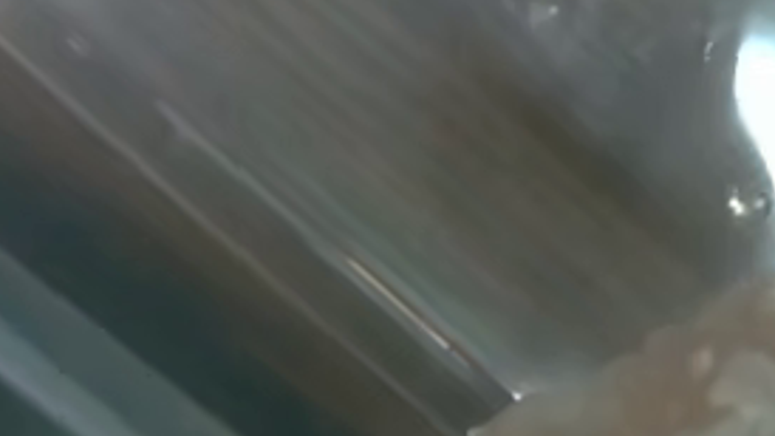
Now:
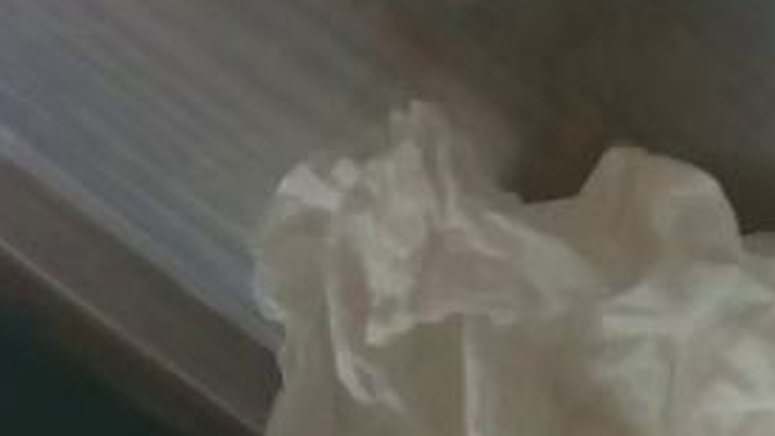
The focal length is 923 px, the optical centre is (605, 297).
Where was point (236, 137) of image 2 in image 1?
[353, 144]
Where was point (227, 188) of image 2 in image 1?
[342, 179]
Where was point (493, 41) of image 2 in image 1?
[532, 87]
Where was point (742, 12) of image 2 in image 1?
[685, 76]
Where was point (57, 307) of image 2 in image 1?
[198, 265]
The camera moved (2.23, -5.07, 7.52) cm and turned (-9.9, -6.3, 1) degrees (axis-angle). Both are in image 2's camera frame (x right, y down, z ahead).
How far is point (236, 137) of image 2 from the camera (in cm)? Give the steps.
Match in image 1: (353, 144)
Lens distortion: small
Without the rotation = (353, 144) rotated by (9.9, 6.3, -1) degrees = (447, -17)
Parallax in x = 447 - 236 = 211 px
Pixels from centre = 447 - 605 = -158 px
Depth = (focal length · move right - pixels from centre · move ahead) / parallax = (923 · 2.23 - (-158) · 7.52) / 211 = (2058.29 - (-1188.16)) / 211 = 3246.45 / 211 = 15.4 cm
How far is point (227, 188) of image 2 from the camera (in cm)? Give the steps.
Match in image 1: (342, 179)
Lens distortion: small
Without the rotation = (342, 179) rotated by (9.9, 6.3, -1) degrees = (438, 21)
Parallax in x = 438 - 227 = 211 px
Pixels from centre = 438 - 605 = -167 px
Depth = (focal length · move right - pixels from centre · move ahead) / parallax = (923 · 2.23 - (-167) · 7.52) / 211 = (2058.29 - (-1255.84)) / 211 = 3314.13 / 211 = 15.7 cm
